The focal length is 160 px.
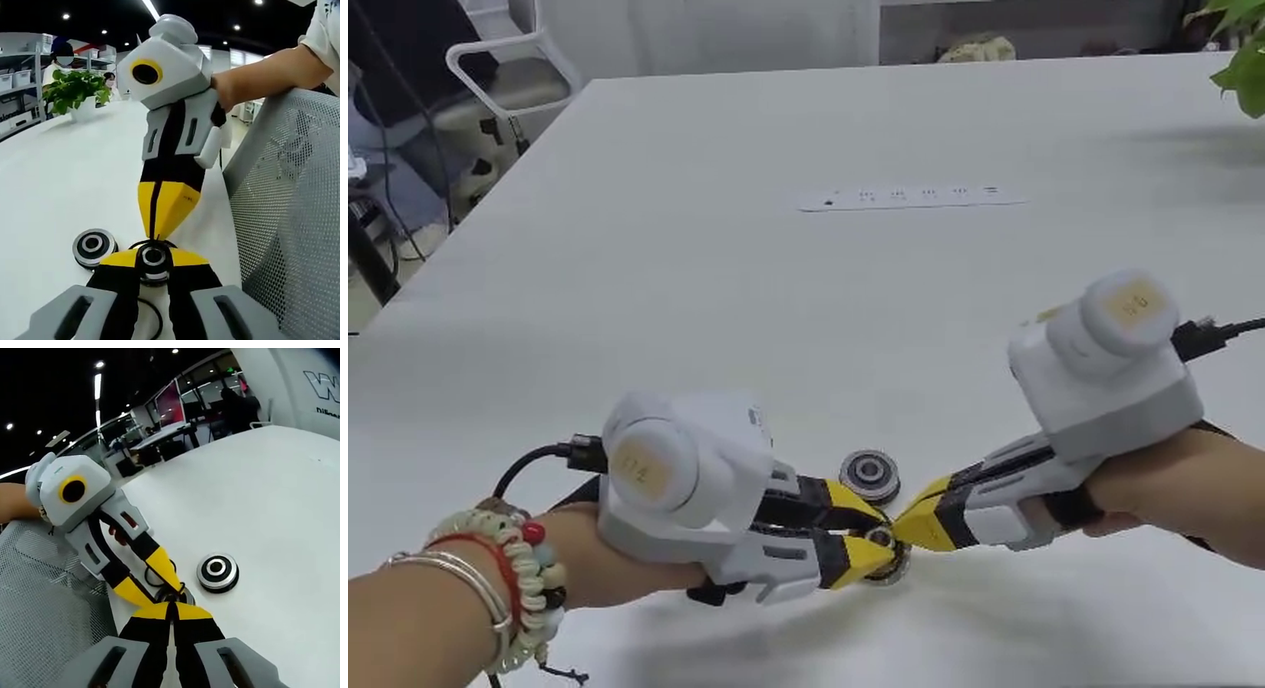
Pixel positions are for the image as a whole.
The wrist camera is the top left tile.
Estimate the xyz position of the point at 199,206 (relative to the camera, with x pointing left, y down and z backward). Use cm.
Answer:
(-3.8, 4.6, -20.2)

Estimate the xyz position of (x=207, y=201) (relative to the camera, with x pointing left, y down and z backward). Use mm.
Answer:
(-51, 42, -209)

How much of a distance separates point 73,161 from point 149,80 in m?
0.274

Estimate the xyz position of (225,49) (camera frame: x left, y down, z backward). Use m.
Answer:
(-2.045, -4.325, -4.341)

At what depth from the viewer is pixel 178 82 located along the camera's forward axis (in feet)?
0.400

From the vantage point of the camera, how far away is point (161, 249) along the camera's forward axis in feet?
0.403

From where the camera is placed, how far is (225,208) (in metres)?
0.197

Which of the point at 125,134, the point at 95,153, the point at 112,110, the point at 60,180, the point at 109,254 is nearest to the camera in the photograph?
the point at 109,254

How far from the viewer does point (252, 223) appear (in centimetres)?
18.5

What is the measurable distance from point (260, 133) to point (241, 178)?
0.080 m

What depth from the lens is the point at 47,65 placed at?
1866 millimetres

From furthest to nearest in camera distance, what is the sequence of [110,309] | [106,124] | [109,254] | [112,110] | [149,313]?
[112,110] > [106,124] > [109,254] > [149,313] > [110,309]

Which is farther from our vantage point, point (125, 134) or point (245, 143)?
point (125, 134)

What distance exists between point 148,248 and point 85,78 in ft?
2.666

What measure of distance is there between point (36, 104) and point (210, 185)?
298.7cm

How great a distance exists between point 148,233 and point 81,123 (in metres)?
0.760

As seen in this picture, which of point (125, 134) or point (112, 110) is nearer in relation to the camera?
point (125, 134)

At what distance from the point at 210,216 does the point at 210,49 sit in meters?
6.243

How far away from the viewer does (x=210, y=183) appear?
0.818 feet

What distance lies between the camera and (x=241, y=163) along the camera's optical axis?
0.260m

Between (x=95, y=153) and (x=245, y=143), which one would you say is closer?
(x=245, y=143)

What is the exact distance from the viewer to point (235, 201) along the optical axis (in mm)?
237

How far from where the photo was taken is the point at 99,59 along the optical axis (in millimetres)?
2953
